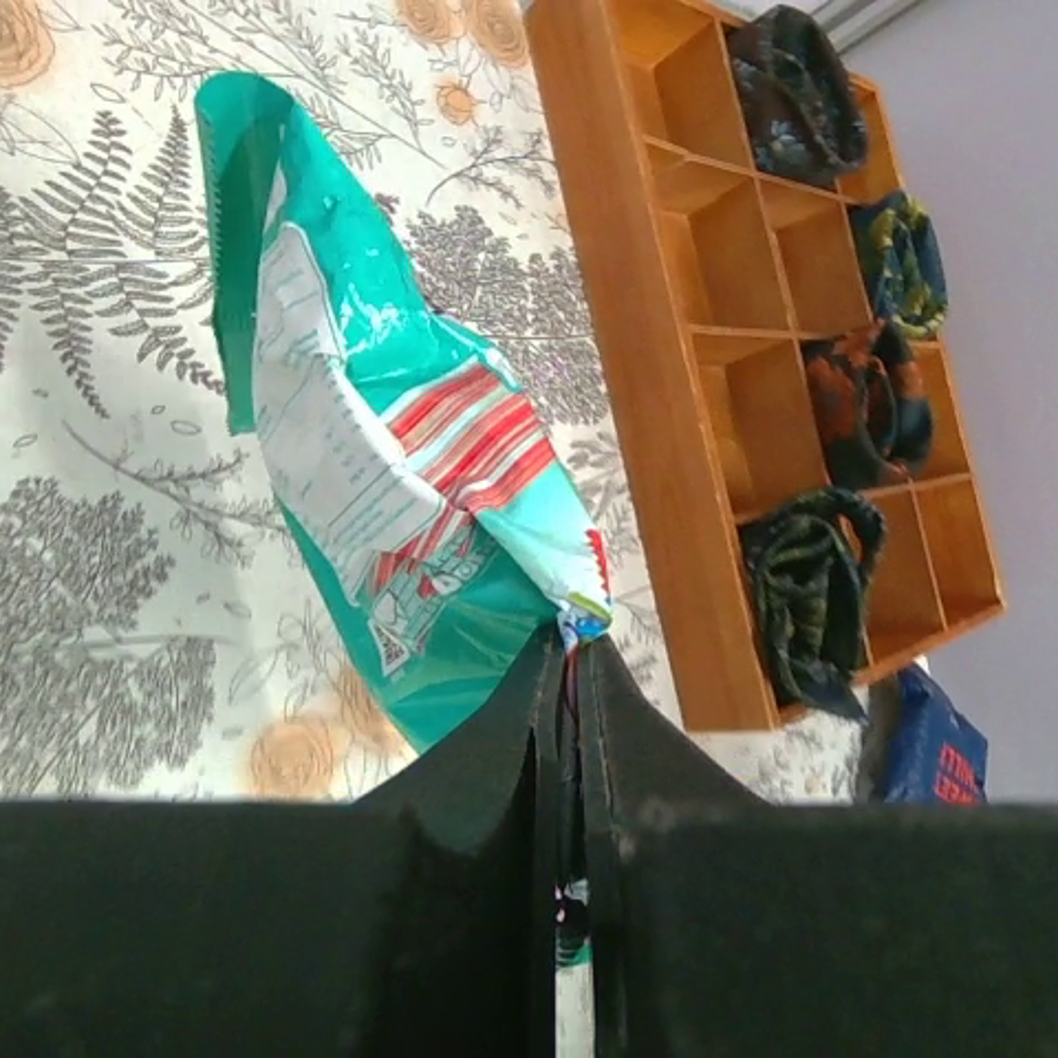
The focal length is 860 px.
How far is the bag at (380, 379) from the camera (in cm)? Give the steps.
Physical size ≈ 4.1 cm
Edge pixels: (261, 443), (469, 332)
Size in the image = √((469 − 261)² + (443 − 332)²) = 236 px
Depth = focal length × physical size / size in the image = 860 × 4.1 / 236 = 14.9 cm
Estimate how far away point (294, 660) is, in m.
0.277
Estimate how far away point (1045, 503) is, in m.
0.550
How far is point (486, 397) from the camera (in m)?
0.142
